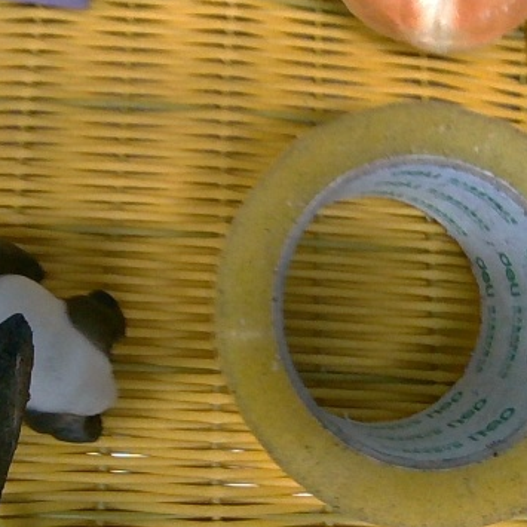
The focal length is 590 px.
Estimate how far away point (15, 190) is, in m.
0.198
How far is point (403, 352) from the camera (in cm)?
19.7
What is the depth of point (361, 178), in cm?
15.9
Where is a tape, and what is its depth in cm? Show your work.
Pixel: (466, 463)
Edges: (320, 497), (516, 131)
Size in the image = √((516 - 320)² + (497 - 131)²) = 415 px
True size ≈ 10.8 cm
Distance = focal length · true size / size in the image = 590 · 10.8 / 415 = 15.4 cm
